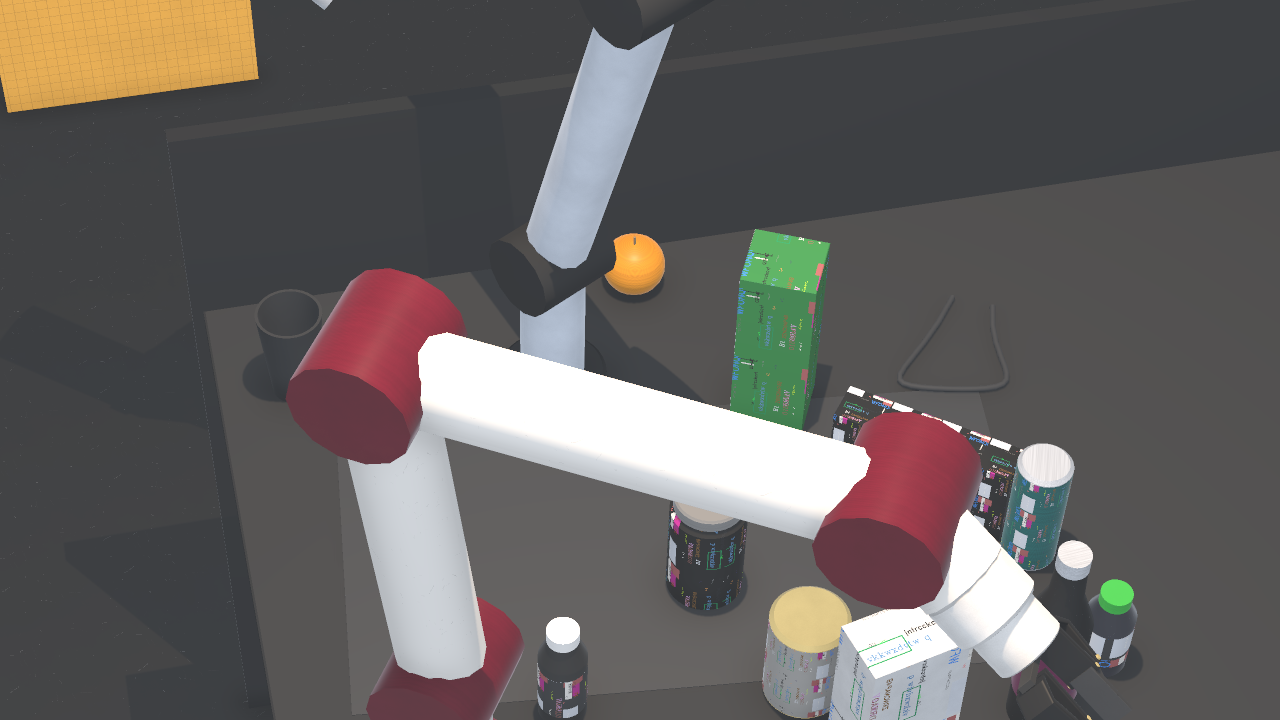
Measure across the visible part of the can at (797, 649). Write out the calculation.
Real span ~ 6.4 cm
Edge pixels: (766, 642), (836, 659)
Span in pixels = sqrt((836 - 766)**2 + (659 - 642)**2) = 72 px
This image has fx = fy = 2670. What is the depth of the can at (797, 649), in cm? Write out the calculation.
Depth = focal length * real span / span in pixels = 2670 * 6.4 / 72 = 237.3 cm
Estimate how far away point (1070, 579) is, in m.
2.290
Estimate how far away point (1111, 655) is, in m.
2.460
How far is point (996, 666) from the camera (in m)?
1.976
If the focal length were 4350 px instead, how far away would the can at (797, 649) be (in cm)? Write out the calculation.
Depth = focal length * real span / span in pixels = 4350 * 6.4 / 72 = 386.7 cm
